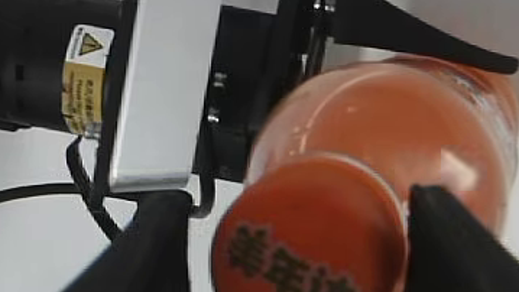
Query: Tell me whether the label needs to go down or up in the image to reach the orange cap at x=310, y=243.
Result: Down.
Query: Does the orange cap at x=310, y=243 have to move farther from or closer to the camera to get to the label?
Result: Farther.
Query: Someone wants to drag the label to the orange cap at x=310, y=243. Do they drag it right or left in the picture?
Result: Right.
